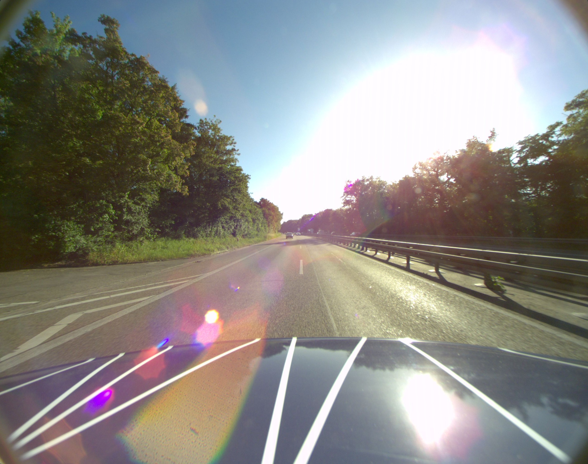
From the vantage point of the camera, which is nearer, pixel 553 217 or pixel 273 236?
pixel 553 217

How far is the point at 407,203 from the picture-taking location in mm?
39013

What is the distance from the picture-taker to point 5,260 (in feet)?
27.2

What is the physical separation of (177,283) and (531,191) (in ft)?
115

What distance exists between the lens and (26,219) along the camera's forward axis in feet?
27.1

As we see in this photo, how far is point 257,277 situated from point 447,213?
32444mm

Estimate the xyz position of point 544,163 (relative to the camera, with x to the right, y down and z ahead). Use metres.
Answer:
(22.05, -6.30, 18.24)

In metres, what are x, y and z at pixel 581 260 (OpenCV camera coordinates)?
(14.80, 1.36, 10.68)

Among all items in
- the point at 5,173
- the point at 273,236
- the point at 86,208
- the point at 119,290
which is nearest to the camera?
the point at 119,290

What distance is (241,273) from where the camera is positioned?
29.3 feet

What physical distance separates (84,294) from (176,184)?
7042 mm

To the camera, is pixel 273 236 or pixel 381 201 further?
pixel 273 236

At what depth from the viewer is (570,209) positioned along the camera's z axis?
16.8m

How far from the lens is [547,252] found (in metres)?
14.0

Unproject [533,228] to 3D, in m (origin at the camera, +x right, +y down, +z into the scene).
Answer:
(23.31, -0.55, 20.19)

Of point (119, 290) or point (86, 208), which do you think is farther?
point (86, 208)

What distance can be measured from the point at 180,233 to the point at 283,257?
32.1 ft

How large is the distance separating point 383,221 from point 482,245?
1342 inches

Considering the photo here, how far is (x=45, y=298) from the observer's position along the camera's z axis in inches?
233

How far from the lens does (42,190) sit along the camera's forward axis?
28.6 ft

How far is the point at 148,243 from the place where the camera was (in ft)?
47.3

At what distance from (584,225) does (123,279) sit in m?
30.6

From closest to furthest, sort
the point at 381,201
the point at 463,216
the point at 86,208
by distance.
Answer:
the point at 86,208, the point at 463,216, the point at 381,201
